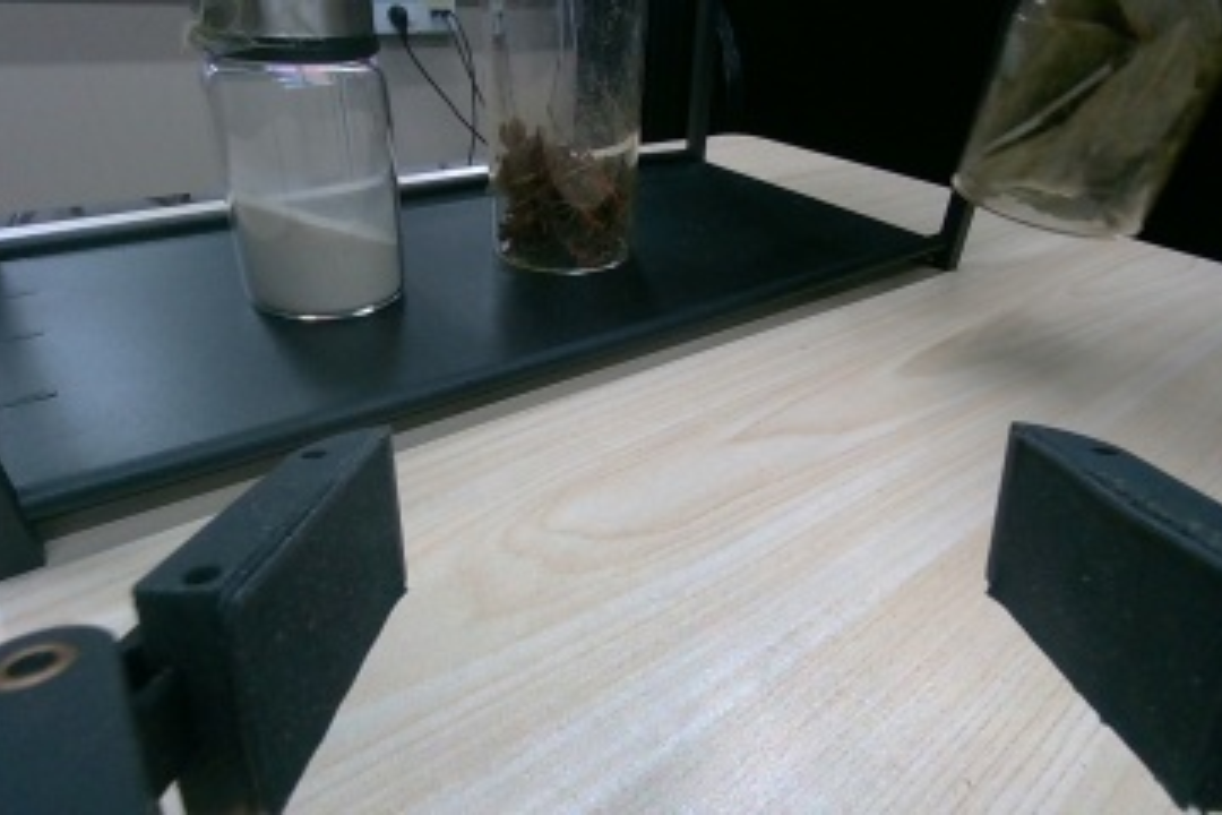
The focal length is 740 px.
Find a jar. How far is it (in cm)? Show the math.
Location: (297, 86)
Edge pixels: (226, 169), (390, 137)
Span in the image = sqrt((390 - 226)**2 + (169 - 137)**2) = 167 px
Physical span ~ 5.4 cm
Distance = focal length * physical span / span in the image = 740 * 5.4 / 167 = 23.9 cm
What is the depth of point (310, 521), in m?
0.073
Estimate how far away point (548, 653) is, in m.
0.159
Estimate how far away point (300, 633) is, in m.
0.071
